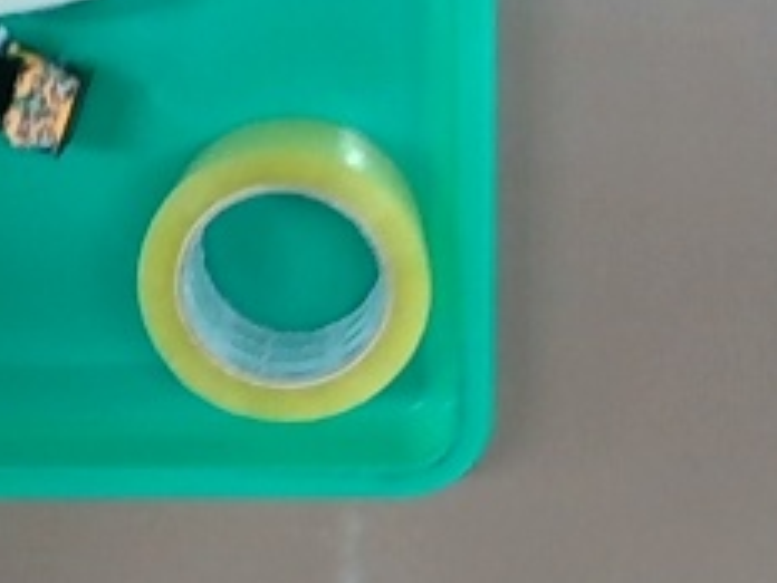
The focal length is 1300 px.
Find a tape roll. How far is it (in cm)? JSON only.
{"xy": [296, 376], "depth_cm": 50.6}
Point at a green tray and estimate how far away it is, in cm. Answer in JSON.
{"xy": [5, 376], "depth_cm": 56.1}
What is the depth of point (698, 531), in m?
0.56
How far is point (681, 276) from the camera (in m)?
0.53
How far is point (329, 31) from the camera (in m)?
0.52
